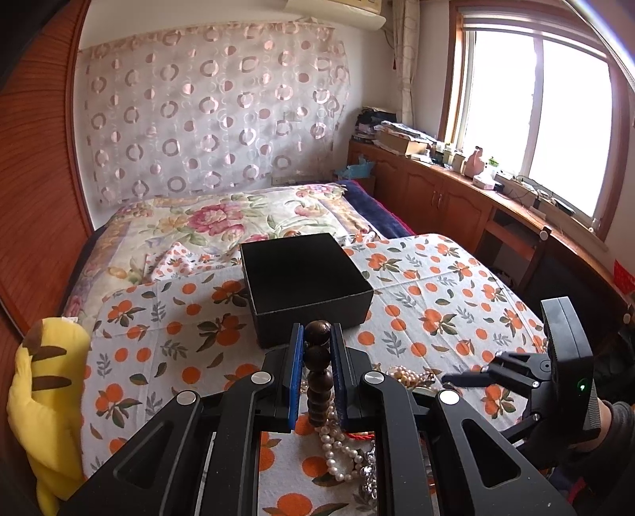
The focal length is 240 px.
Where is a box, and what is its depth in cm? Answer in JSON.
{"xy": [303, 280], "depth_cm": 33.9}
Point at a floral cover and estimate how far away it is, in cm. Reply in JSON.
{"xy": [210, 224], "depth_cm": 100.9}
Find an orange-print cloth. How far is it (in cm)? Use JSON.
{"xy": [439, 314], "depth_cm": 31.1}
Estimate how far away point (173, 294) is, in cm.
30.0
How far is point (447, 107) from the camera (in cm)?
145.8
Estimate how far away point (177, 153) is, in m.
1.56
